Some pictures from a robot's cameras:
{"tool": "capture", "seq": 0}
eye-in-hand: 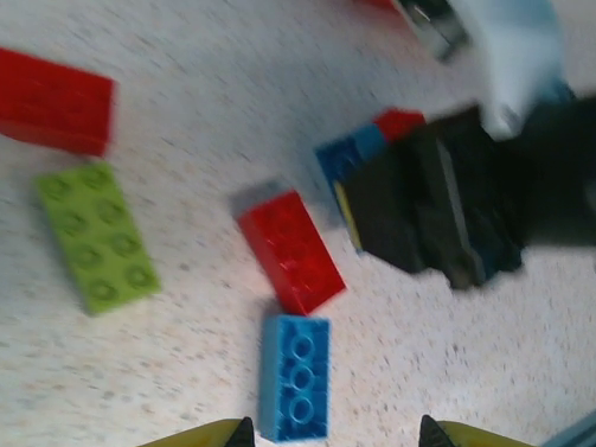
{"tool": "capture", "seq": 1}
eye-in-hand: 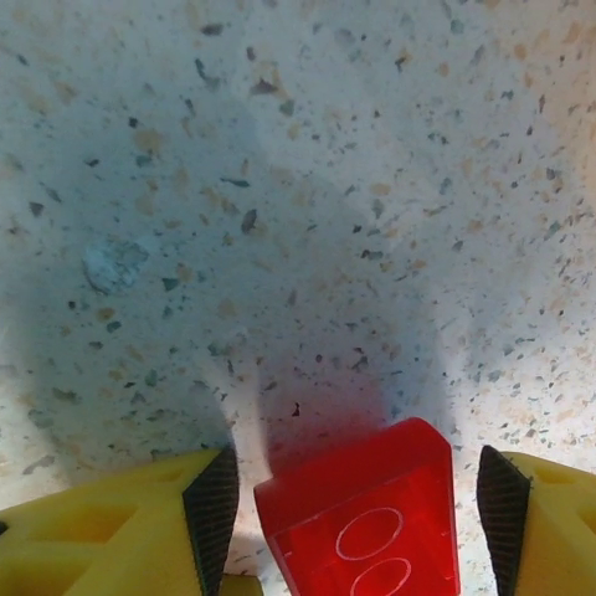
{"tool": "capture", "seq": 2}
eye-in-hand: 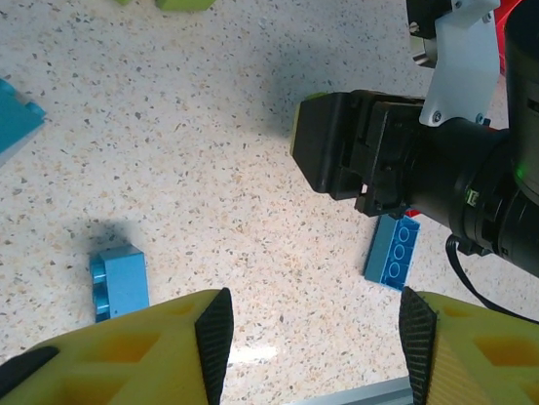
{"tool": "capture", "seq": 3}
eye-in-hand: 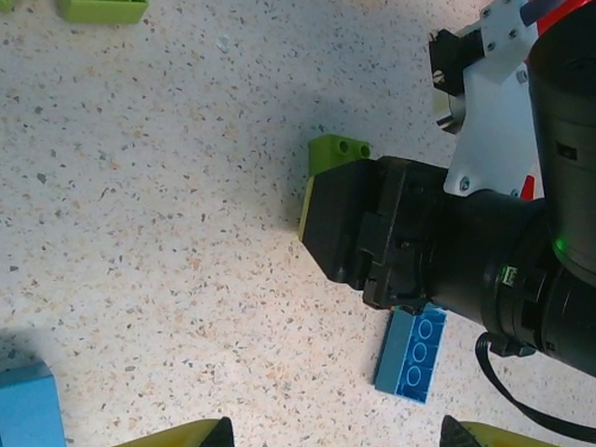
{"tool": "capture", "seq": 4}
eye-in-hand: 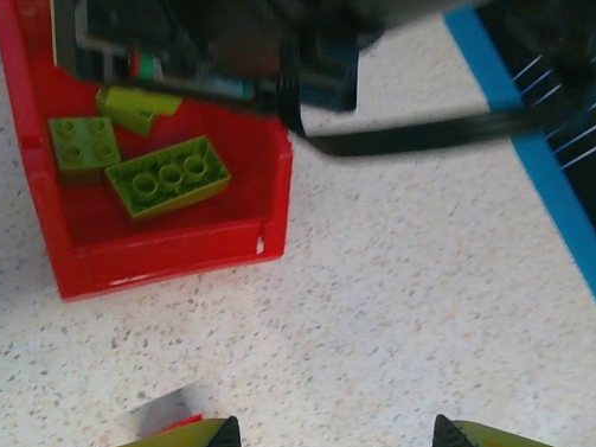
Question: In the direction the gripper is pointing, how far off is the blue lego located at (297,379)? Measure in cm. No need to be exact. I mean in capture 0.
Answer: 13 centimeters.

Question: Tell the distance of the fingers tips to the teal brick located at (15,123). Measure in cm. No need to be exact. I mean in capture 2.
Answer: 17 centimeters.

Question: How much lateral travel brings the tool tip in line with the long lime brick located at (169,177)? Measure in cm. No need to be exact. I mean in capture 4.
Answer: Left by 10 centimeters.

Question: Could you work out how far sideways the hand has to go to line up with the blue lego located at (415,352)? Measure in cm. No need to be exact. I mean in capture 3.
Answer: Right by 5 centimeters.

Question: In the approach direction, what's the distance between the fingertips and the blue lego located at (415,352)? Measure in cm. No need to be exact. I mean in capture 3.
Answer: 18 centimeters.

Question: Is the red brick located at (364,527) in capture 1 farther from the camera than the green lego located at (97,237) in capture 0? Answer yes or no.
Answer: No.

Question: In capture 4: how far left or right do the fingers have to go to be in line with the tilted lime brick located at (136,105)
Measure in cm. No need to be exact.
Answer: Left by 12 centimeters.

